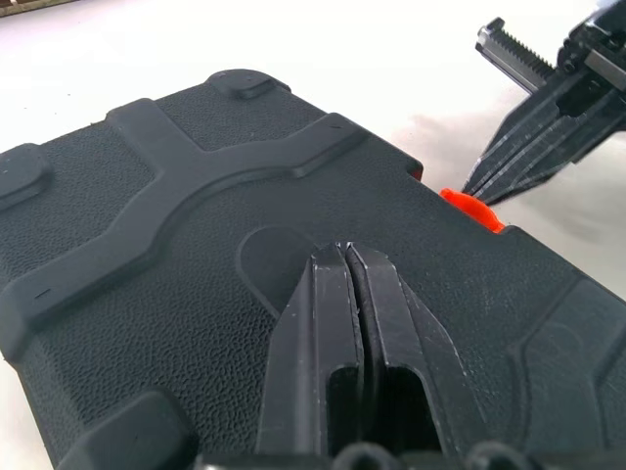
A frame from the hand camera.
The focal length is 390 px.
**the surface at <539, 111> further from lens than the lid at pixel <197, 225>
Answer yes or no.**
yes

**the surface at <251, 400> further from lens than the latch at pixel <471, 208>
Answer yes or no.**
no

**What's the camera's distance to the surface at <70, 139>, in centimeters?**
16.0 centimeters

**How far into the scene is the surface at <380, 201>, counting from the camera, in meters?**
0.139 meters

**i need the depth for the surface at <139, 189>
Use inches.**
5.5 inches

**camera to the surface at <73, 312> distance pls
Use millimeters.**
102 millimeters

